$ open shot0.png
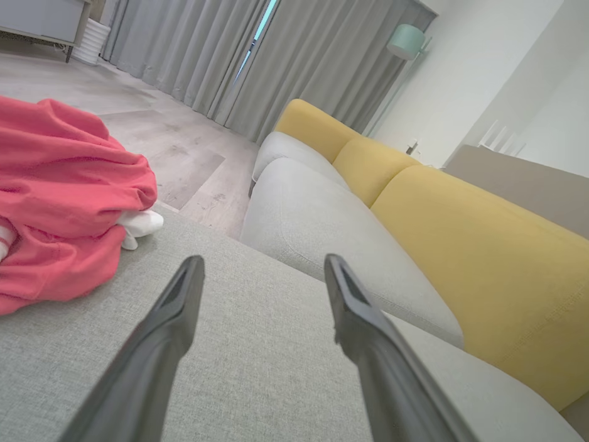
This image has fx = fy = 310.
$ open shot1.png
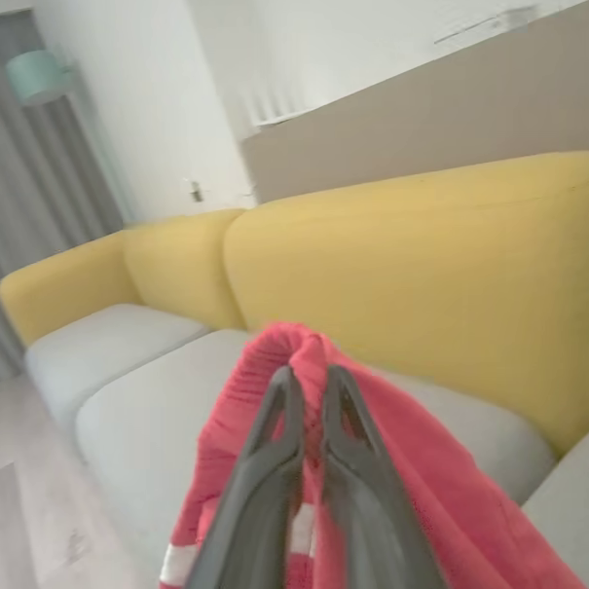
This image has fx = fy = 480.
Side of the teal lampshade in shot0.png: right.
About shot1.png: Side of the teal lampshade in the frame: left.
